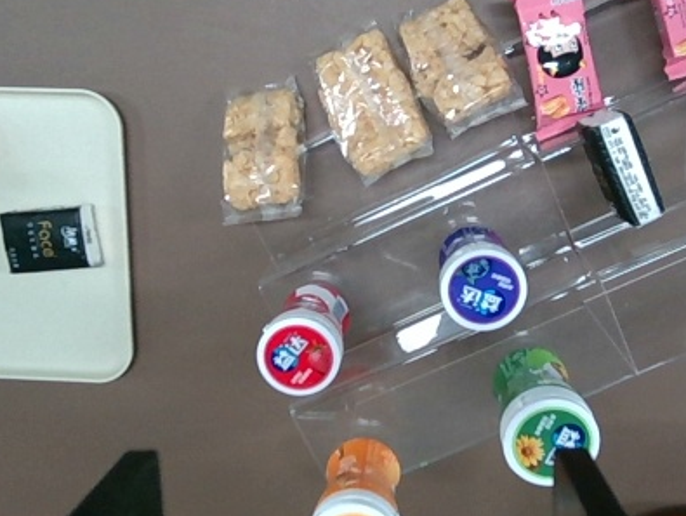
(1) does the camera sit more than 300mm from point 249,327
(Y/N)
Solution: Y
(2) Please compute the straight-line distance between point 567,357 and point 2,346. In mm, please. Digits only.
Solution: 521
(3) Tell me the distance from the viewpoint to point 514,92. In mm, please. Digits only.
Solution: 494
